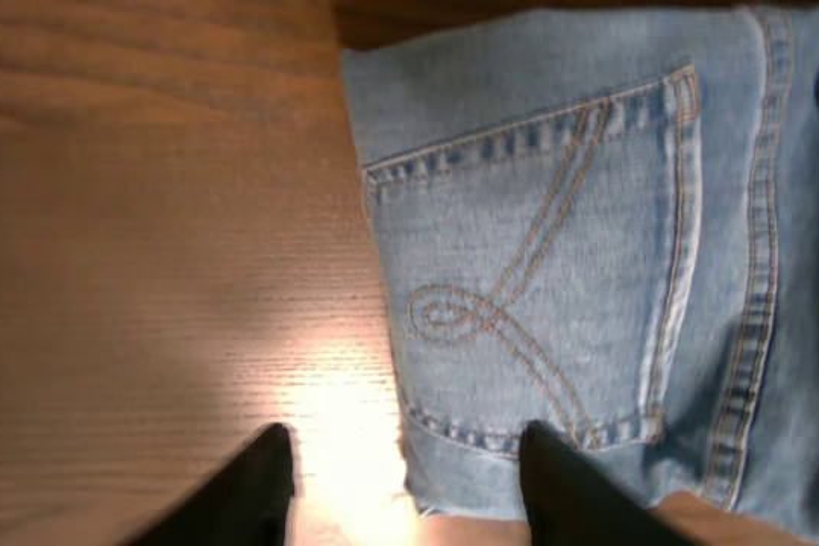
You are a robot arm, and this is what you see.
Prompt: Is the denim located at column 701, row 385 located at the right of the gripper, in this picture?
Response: yes

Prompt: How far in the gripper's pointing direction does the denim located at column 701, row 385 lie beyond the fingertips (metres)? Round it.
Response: It's 0.14 m.

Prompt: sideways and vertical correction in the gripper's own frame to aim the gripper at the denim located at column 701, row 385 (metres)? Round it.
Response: The gripper should go 0.16 m right and 0.10 m down.

